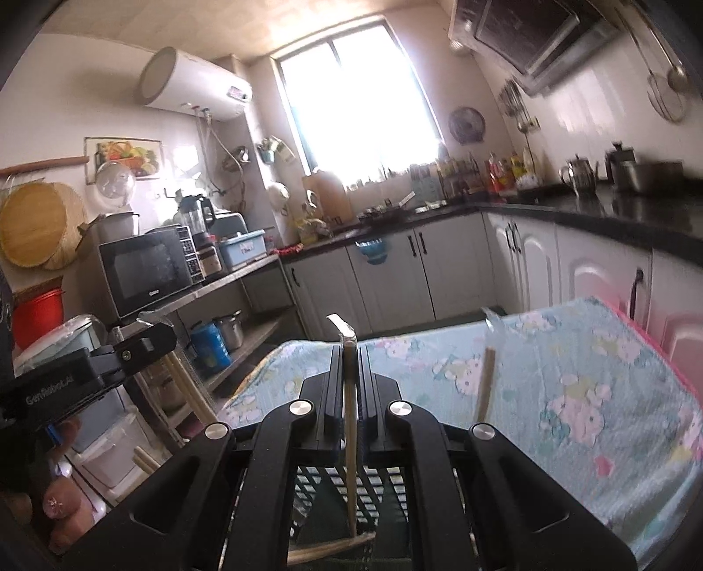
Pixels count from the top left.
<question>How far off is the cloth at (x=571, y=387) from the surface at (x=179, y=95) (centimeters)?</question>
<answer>201.7 cm.</answer>
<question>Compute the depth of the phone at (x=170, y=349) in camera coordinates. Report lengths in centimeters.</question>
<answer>I can't see the phone here.</answer>
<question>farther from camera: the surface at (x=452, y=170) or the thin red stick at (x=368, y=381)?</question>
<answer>No thin red stick in view, so I can't say.</answer>
